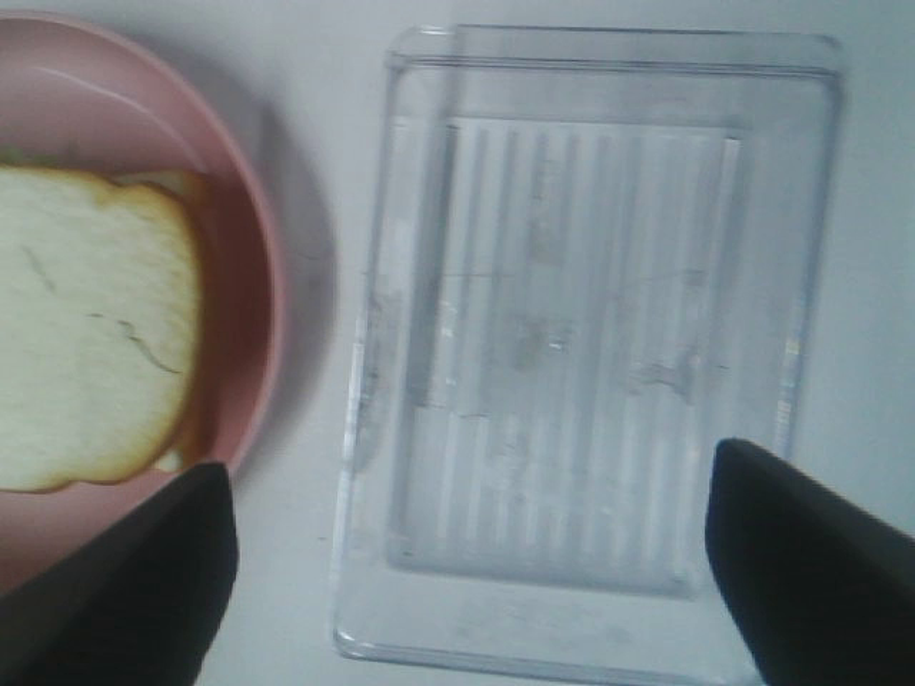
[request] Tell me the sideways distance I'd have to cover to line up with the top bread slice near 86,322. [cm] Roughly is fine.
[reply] Left by 11 cm.
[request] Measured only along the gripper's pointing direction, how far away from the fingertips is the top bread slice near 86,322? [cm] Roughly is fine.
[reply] 11 cm.
